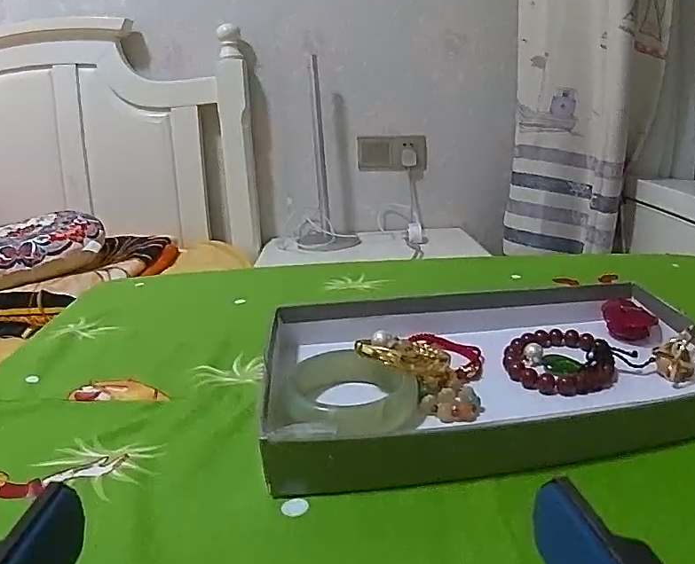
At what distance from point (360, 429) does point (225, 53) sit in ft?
3.872

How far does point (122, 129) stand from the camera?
1.272 meters

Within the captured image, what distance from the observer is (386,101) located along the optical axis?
4.305 ft

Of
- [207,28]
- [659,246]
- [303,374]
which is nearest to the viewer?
[303,374]

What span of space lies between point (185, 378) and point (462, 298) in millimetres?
203

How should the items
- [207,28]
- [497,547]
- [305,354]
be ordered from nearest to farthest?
[497,547], [305,354], [207,28]

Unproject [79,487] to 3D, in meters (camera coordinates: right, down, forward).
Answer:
(-0.134, 0.101, 0.237)

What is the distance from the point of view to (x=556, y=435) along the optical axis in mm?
235

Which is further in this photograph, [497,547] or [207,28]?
[207,28]

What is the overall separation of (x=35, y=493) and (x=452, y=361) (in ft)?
0.865

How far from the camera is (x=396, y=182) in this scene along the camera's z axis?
137.3 centimetres

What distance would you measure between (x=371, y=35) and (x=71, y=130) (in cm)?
79.9

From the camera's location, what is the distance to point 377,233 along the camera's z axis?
53.96 inches

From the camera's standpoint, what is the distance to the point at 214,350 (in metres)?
0.391

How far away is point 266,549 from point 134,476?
0.087m

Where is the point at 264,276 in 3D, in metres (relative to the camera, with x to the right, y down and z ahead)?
(-0.086, -0.006, 0.566)

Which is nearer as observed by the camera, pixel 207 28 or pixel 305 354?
pixel 305 354

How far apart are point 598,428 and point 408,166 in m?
1.184

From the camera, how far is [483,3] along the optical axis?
4.050 feet

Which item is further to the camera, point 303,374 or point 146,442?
point 303,374

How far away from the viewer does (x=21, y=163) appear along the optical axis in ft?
4.198

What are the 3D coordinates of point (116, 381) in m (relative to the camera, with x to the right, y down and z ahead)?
(-0.157, 0.067, 0.347)

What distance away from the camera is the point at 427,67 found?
50.67 inches
